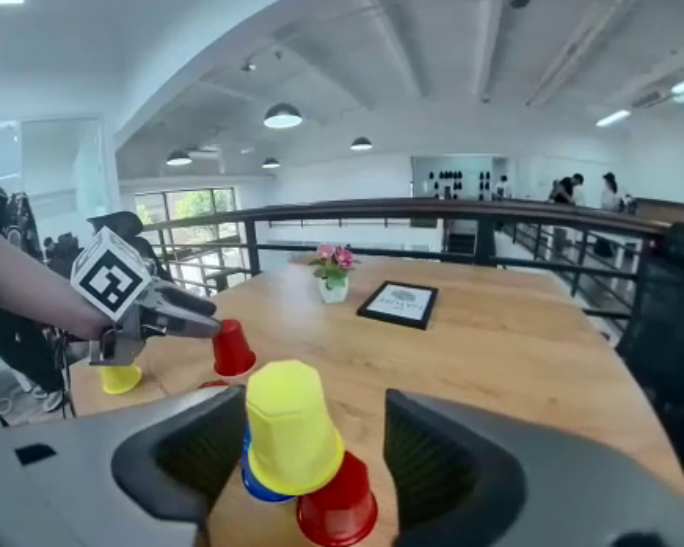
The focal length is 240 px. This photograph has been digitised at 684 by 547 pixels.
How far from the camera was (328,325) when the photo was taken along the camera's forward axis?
1.612 ft

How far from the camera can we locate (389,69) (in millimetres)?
3686

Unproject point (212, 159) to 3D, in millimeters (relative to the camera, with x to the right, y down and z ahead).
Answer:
(-3129, -2865, 5011)

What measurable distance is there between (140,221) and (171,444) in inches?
58.67

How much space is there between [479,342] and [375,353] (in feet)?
0.659

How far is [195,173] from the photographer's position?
4.789 m

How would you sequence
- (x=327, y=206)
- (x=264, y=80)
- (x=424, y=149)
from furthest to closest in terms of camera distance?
(x=424, y=149) → (x=264, y=80) → (x=327, y=206)

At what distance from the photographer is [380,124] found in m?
5.326

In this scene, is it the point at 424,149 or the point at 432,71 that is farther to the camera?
the point at 424,149

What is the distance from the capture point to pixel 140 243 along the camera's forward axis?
105.4cm

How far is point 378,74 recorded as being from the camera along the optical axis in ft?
12.552

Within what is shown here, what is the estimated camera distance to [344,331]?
46.9 cm

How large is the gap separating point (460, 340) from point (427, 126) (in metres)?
6.124

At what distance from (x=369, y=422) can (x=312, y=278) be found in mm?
551

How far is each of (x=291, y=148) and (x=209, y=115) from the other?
2494 mm

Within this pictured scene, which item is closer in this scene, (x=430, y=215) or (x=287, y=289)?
(x=287, y=289)

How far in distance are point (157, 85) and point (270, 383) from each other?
2.501m

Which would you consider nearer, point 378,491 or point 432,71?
point 378,491

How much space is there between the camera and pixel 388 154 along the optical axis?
5.705 m

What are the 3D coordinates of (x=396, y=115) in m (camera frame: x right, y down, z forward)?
(1.359, -3.776, 5.084)

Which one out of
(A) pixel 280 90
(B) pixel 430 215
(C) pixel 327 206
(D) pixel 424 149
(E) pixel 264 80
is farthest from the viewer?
(D) pixel 424 149

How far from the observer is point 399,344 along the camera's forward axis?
42.4 cm

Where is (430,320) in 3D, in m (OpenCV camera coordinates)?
(0.192, 0.101, 0.499)
